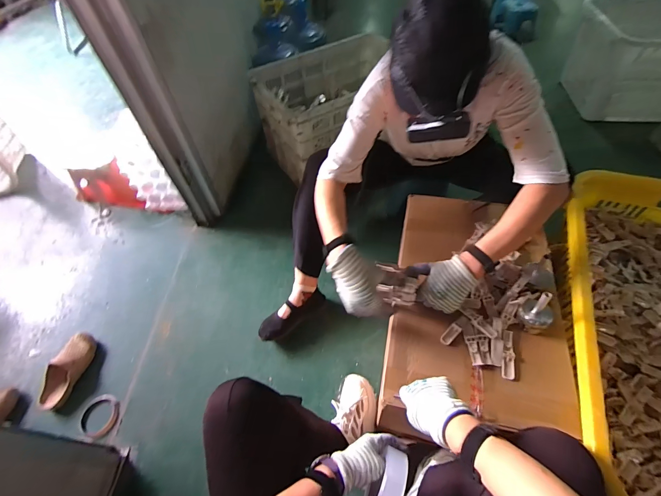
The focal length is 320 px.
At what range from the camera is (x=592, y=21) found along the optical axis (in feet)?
5.618

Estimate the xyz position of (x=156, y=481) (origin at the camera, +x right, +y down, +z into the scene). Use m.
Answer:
(-0.488, 0.656, 0.906)

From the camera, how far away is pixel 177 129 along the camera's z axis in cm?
111.0

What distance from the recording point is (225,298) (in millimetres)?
1164

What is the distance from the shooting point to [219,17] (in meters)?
1.303

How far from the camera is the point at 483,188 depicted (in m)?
1.067

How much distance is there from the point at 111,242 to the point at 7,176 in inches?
22.00

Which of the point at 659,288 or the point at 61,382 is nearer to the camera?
the point at 659,288

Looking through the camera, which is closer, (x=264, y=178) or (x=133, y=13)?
(x=133, y=13)

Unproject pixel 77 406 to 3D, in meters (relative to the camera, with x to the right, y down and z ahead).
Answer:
(-0.795, 0.497, 1.012)

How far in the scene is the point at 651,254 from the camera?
2.914 feet

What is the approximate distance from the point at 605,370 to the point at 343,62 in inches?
65.24

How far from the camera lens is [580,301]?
0.668m

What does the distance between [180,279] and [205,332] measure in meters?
0.298

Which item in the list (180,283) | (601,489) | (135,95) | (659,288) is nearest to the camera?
(601,489)

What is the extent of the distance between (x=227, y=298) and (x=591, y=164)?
6.832 feet

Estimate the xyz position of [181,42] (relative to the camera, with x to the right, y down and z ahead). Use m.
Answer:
(-0.498, -0.686, 1.078)

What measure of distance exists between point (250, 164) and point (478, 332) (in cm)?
131.2

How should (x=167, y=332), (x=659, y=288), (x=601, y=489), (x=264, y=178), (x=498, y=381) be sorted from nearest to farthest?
1. (x=601, y=489)
2. (x=498, y=381)
3. (x=659, y=288)
4. (x=167, y=332)
5. (x=264, y=178)

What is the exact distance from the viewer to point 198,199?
1312 mm

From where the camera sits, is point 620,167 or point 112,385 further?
point 620,167

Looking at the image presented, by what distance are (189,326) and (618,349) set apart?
119.8 cm

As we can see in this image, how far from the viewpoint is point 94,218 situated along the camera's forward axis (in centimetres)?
141.5
